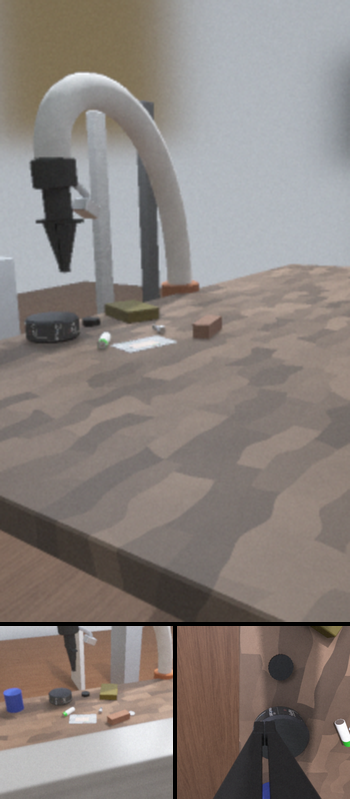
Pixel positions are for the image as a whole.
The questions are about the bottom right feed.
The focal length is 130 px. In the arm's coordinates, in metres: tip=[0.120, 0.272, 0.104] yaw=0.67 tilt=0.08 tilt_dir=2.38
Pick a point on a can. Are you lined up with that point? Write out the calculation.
Can: at (287, 728)
Spot straight below the gripper: (264, 691)
Error right in the image ≈ 0.030 m
Error up in the image ≈ -0.043 m
Image right, in the arm's axes = (cos(yaw), sin(yaw)) = (cos(0.67), sin(0.67)) = (0.784, 0.621)
Image up, in the arm's axes = (-sin(yaw), cos(yaw)) = (-0.621, 0.784)
Move = error right × image right + error up × image up = 0.030 × (0.784, 0.621) + (-0.043) × (-0.621, 0.784) = (0.050, -0.015) m
New position = tip + move = (0.120, 0.272) + (0.050, -0.015) = (0.170, 0.257) m
Distance to move = √(0.050² + (-0.015)²) = 0.052 m
Lined up (within 0.02 m)? 0.052 ≥ 0.02, so no
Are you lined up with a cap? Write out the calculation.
Cap: at (281, 667)
Spot straight below the gripper: (264, 691)
Error right in the image ≈ 0.022 m
Error up in the image ≈ 0.035 m
Image right, in the arm's axes = (cos(yaw), sin(yaw)) = (cos(0.67), sin(0.67)) = (0.784, 0.621)
Image up, in the arm's axes = (-sin(yaw), cos(yaw)) = (-0.621, 0.784)
Move = error right × image right + error up × image up = 0.022 × (0.784, 0.621) + 0.035 × (-0.621, 0.784) = (-0.004, 0.041) m
New position = tip + move = (0.120, 0.272) + (-0.004, 0.041) = (0.116, 0.313) m
Distance to move = √((-0.004)² + 0.041²) = 0.041 m
Lined up (within 0.02 m)? 0.041 ≥ 0.02, so no
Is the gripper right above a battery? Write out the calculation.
Battery: at (344, 732)
Spot straight below the gripper: (264, 691)
Error right in the image ≈ 0.124 m
Error up in the image ≈ -0.066 m
Image right, in the arm's axes = (cos(yaw), sin(yaw)) = (cos(0.67), sin(0.67)) = (0.784, 0.621)
Image up, in the arm's axes = (-sin(yaw), cos(yaw)) = (-0.621, 0.784)
Move = error right × image right + error up × image up = 0.124 × (0.784, 0.621) + (-0.066) × (-0.621, 0.784) = (0.138, 0.025) m
New position = tip + move = (0.120, 0.272) + (0.138, 0.025) = (0.258, 0.297) m
Distance to move = √(0.138² + 0.025²) = 0.140 m
Lined up (within 0.02 m)? 0.140 ≥ 0.02, so no
